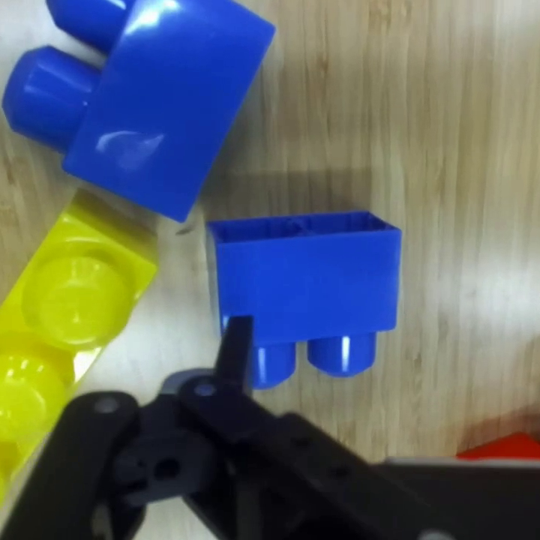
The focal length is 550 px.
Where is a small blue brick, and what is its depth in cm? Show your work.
Pixel: (307, 277)
Endpoints: (217, 306), (397, 292)
Size in the image = √((397 - 217)² + (306 - 292)²) = 181 px
True size ≈ 6.1 cm
Depth = focal length · true size / size in the image = 550 · 6.1 / 181 = 18.5 cm
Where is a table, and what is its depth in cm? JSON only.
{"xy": [503, 187], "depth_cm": 22.6}
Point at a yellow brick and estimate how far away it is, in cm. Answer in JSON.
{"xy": [27, 361], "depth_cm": 14.6}
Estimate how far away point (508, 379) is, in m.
0.260
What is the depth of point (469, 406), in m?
0.259
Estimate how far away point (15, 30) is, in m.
0.165
